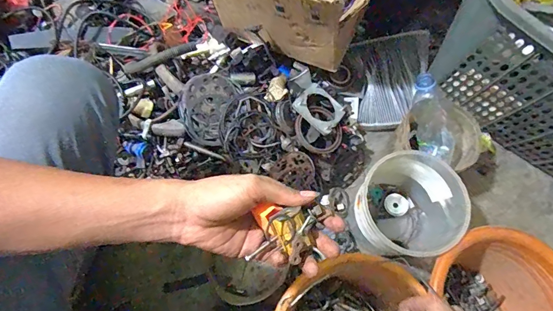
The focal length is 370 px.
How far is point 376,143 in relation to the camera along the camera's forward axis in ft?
2.640

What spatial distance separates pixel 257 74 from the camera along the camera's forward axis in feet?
2.486

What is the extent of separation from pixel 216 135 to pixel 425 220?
0.435 meters

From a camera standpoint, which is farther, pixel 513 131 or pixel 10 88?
pixel 513 131

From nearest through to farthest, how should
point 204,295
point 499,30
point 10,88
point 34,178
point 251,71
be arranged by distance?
point 34,178, point 10,88, point 499,30, point 204,295, point 251,71

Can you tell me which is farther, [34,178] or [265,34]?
[265,34]

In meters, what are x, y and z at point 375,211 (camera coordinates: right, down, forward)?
(0.195, 0.111, 0.731)

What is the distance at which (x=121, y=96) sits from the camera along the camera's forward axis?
2.274 feet

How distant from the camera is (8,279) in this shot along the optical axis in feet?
1.304

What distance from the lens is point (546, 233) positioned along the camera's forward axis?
2.518ft

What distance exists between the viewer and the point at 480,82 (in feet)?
2.193

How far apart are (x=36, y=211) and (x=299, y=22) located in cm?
50.0

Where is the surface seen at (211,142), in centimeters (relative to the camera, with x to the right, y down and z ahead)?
(-11.9, -2.3, 67.2)

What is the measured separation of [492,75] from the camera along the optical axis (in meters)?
0.634

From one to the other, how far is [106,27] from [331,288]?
688mm

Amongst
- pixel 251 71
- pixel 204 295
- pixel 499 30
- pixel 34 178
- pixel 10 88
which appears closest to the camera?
pixel 34 178

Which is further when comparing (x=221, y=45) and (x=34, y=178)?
(x=221, y=45)

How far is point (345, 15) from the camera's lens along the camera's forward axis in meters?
0.608

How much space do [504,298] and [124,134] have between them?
77.0cm

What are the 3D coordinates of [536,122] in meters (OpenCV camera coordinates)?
(0.456, -0.057, 0.654)

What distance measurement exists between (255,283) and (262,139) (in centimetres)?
27.1

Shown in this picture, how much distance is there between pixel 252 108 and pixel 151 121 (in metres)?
0.191

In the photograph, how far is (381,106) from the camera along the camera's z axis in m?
0.801
